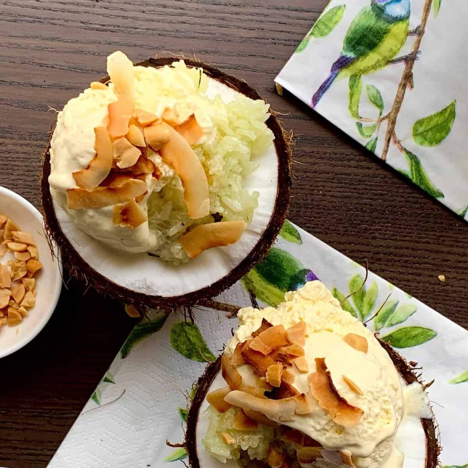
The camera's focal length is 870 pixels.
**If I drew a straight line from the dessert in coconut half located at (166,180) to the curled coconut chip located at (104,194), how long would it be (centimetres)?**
2.8 cm

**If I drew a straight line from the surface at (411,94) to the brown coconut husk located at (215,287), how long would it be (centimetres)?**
15.8 cm

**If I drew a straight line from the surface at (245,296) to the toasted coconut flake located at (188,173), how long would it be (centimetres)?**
10.8 cm

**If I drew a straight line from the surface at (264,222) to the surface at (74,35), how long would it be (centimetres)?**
15.5 cm

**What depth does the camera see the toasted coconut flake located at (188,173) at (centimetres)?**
37.2 cm

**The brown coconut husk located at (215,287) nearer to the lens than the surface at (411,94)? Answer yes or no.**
Yes

